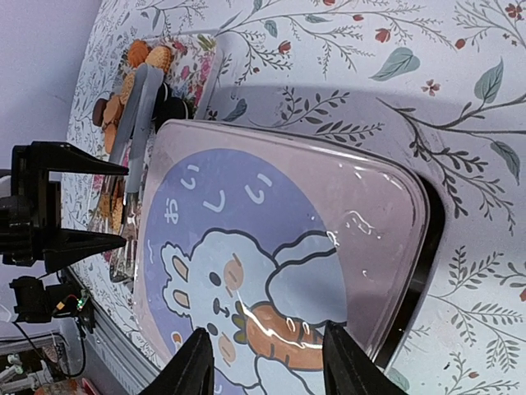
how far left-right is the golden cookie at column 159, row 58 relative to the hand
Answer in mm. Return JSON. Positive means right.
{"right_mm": -117}
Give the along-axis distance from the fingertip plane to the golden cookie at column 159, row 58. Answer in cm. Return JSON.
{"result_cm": 25.2}
